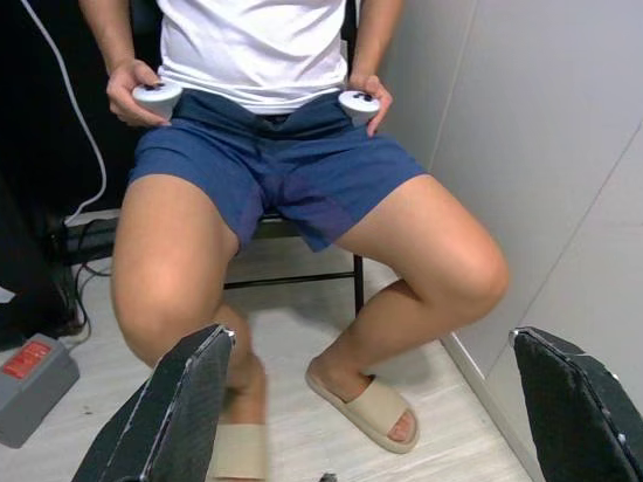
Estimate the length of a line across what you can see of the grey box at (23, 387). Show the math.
Physical span ~ 12.0 cm
Opposite edges: (1, 365), (48, 413)
Span in the image = sqrt((48 - 1)**2 + (413 - 365)**2) = 67 px
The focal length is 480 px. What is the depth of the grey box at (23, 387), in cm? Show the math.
Depth = focal length * physical span / span in the image = 480 * 12.0 / 67 = 86.0 cm
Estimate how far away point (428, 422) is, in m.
0.986
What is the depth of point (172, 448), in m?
0.077
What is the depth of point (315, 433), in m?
0.937
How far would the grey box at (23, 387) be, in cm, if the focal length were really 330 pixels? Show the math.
Depth = focal length * physical span / span in the image = 330 * 12.0 / 67 = 59.1 cm
